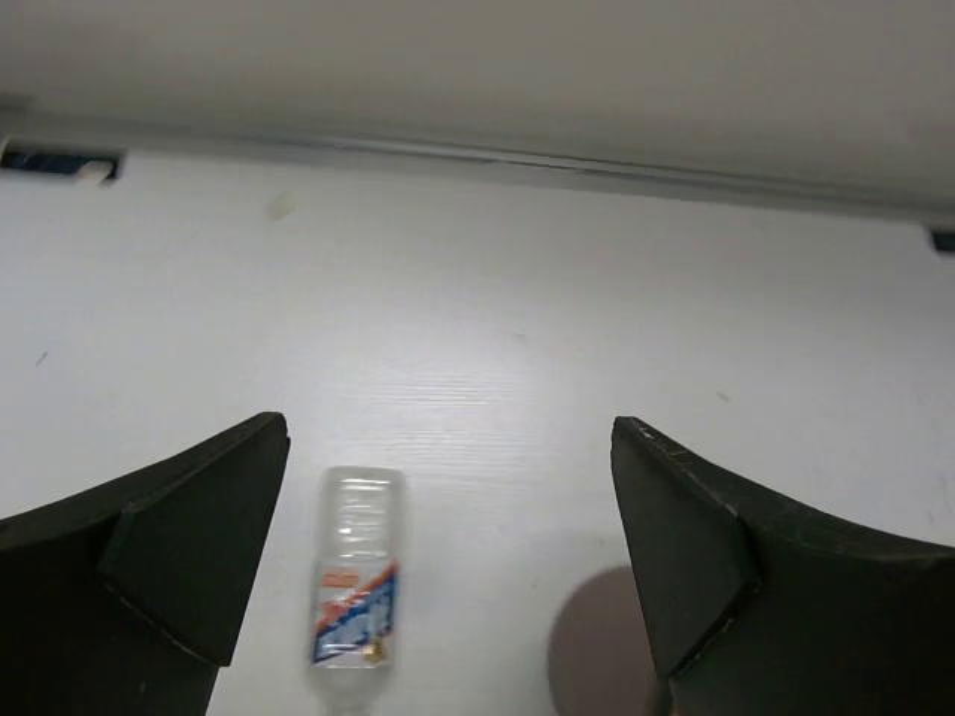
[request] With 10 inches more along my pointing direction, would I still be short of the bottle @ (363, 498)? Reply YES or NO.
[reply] NO.
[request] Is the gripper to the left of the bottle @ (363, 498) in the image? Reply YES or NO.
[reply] NO.
